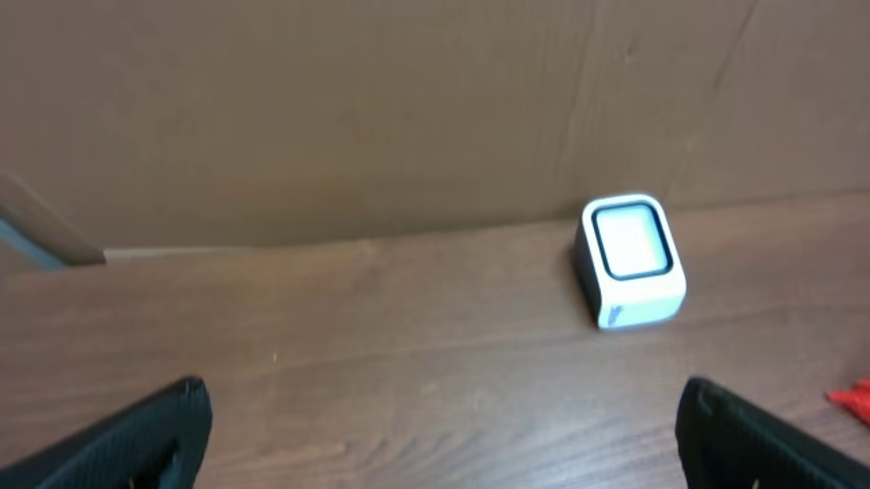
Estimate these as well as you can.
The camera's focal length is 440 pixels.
> In the direction the gripper is pointing, how far off is the white box-shaped scanner?
A: 338 mm
B: 163 mm
A
> How much lateral travel brings the tool tip in line with the white box-shaped scanner?
A: right 199 mm
B: left 199 mm
A
